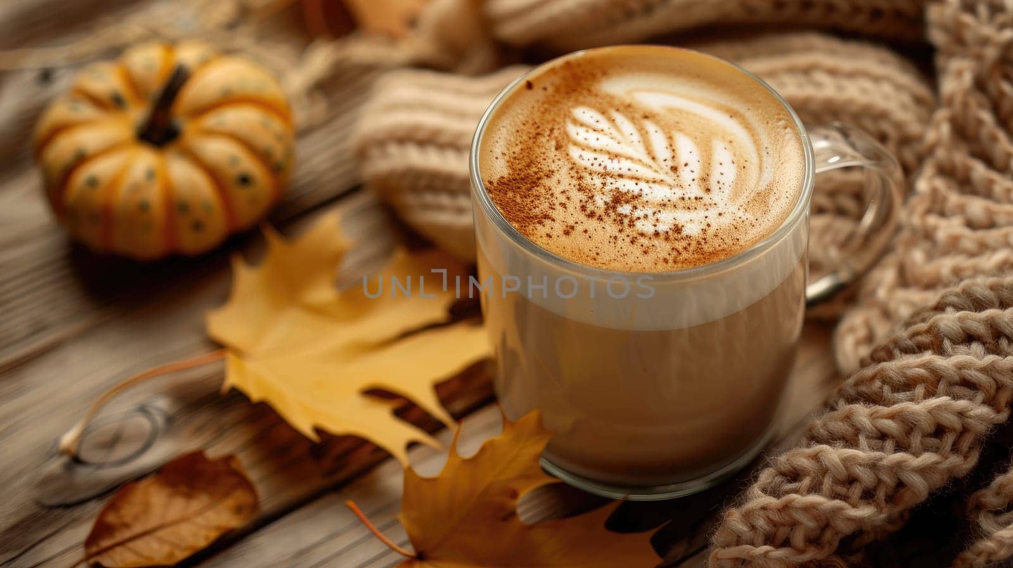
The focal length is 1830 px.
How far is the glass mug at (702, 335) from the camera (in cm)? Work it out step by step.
Edge pixels: (685, 48), (685, 495)
Real size ≈ 13.0 cm
Apparent size = 495 - 48 = 447 px
Distance from the camera = focal length * real size / apparent size = 1830 * 13.0 / 447 = 53.2 cm
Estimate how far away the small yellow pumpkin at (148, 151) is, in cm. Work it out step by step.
Edge pixels: (33, 147), (295, 147)
Real size ≈ 9.0 cm
Apparent size = 295 - 33 = 262 px
Distance from the camera = focal length * real size / apparent size = 1830 * 9.0 / 262 = 62.9 cm
